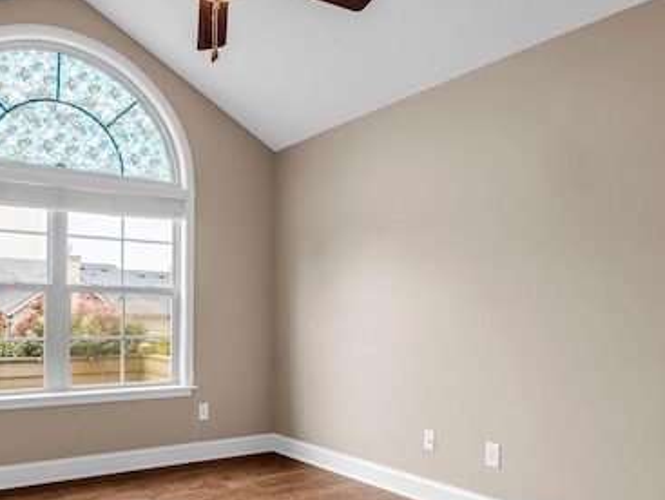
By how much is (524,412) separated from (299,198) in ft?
7.55

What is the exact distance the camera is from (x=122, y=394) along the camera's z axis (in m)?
4.08

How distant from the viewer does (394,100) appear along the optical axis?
160 inches

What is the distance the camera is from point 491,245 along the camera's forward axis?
3.45 meters

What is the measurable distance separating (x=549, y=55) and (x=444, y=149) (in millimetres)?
712

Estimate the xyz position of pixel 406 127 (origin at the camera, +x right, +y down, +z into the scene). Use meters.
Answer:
(0.43, -0.73, 3.99)

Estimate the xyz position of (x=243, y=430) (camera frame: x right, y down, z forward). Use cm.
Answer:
(-69, 140, 466)

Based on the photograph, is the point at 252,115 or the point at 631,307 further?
the point at 252,115

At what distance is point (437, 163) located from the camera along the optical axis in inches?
149

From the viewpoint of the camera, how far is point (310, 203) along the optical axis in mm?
4640

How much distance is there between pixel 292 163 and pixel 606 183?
2421 millimetres

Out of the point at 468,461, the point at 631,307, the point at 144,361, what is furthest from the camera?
the point at 144,361

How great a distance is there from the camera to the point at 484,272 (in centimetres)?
346

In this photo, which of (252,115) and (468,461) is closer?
(468,461)

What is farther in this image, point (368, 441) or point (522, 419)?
point (368, 441)

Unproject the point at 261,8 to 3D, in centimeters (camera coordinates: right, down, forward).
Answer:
(-42, -136, 367)

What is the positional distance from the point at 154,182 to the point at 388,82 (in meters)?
1.73

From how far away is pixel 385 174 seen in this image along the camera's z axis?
162 inches

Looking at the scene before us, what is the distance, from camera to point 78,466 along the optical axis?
3.80 meters

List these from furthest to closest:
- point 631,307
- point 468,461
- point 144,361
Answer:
point 144,361 → point 468,461 → point 631,307

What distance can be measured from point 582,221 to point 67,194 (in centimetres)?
305

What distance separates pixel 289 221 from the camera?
15.9 ft

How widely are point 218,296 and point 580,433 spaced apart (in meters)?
2.63
